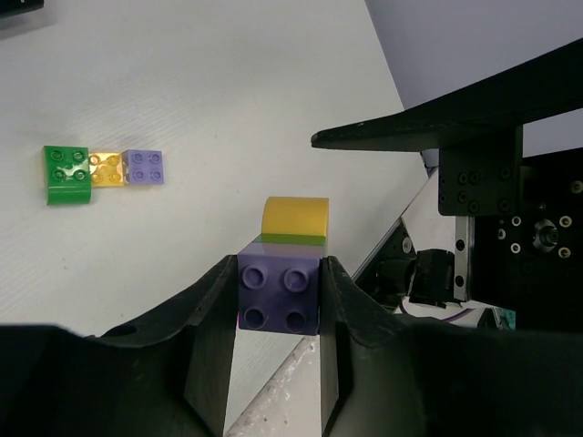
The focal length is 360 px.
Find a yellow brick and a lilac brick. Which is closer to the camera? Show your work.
Yellow brick: at (296, 216), depth ~ 17.1 cm
Lilac brick: at (278, 273), depth ~ 13.3 cm
Compare the depths: 13.3 < 17.1
Closer to the camera: lilac brick
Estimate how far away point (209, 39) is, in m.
0.40
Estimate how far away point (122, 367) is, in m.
0.05
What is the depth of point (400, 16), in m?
0.62
